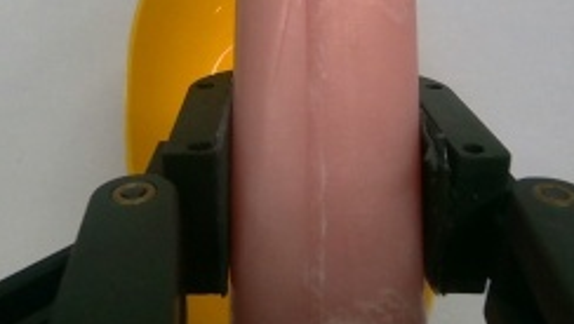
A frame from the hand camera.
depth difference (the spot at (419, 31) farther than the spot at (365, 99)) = 11.7 centimetres
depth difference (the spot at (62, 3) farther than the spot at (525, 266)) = 11.5 centimetres
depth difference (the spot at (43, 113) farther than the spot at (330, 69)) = 10.9 centimetres
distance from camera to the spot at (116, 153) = 17.5 centimetres
